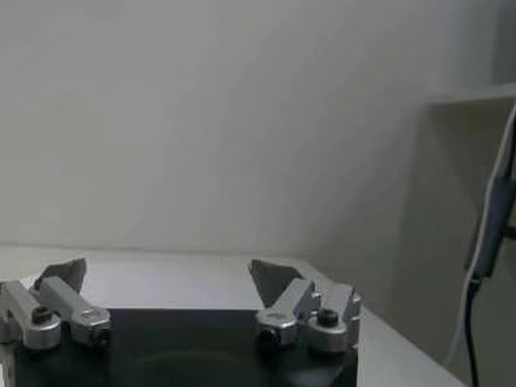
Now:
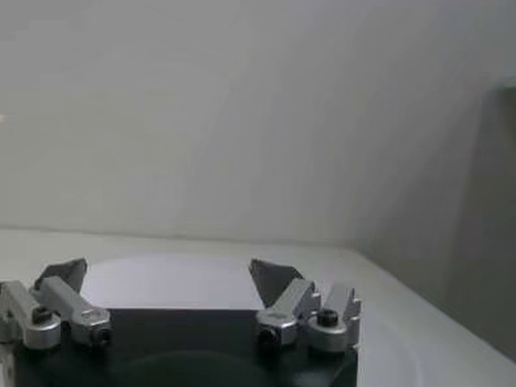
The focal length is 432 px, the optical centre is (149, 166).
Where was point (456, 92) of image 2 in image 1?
[392, 110]
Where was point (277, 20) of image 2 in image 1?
[224, 42]
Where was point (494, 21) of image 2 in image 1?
[423, 45]
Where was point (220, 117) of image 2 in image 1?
[173, 133]
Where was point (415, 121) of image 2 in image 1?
[356, 137]
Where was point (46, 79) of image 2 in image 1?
[5, 97]
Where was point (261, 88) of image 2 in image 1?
[211, 106]
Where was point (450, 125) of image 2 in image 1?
[389, 140]
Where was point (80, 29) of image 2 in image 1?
[38, 49]
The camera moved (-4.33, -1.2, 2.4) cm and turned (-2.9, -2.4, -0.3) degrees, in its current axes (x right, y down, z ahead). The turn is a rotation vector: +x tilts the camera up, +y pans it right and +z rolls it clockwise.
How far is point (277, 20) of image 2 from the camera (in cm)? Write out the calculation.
Same point in image 1: (224, 42)
Lens distortion: small
Without the rotation = (224, 42) rotated by (2.9, 2.4, 0.3) degrees = (245, 17)
Disparity in x = 245 - 277 = -32 px
Pixels from centre = 245 - 149 = 96 px
Depth = (focal length * move right - pixels from centre * move ahead) / disparity = (432 * (-4.33) - 96 * 2.4) / (-32) = (-1870.56 - 230.4) / (-32) = -2100.96 / (-32) = 65.7 cm
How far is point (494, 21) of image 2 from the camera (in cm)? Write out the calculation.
Same point in image 1: (423, 45)
Lens distortion: small
Without the rotation = (423, 45) rotated by (2.9, 2.4, 0.3) degrees = (454, 19)
Disparity in x = 454 - 494 = -40 px
Pixels from centre = 454 - 149 = 305 px
Depth = (focal length * move right - pixels from centre * move ahead) / disparity = (432 * (-4.33) - 305 * 2.4) / (-40) = (-1870.56 - 732) / (-40) = -2602.56 / (-40) = 65.1 cm
